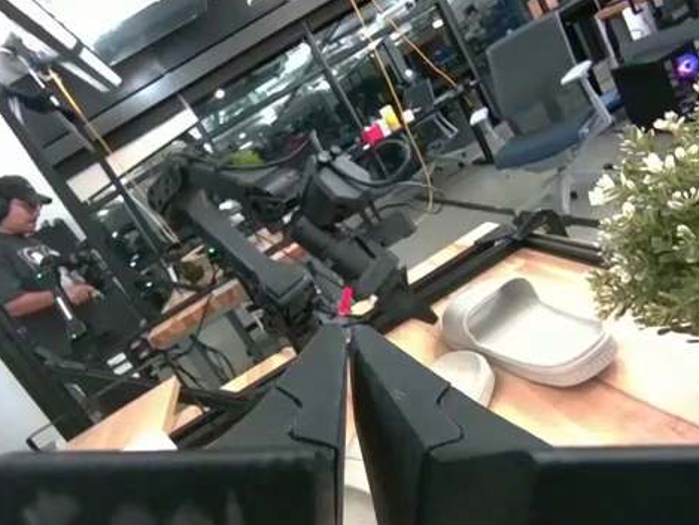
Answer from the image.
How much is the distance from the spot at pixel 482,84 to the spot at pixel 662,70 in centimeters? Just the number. 167
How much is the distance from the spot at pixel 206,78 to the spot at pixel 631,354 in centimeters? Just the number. 449
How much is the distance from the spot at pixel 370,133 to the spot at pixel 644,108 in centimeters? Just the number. 211
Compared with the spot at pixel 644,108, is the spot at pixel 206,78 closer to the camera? Nope.
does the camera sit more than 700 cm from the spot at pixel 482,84 Nope.
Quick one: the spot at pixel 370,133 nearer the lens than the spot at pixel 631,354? Nope.
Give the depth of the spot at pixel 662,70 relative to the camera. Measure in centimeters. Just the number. 305
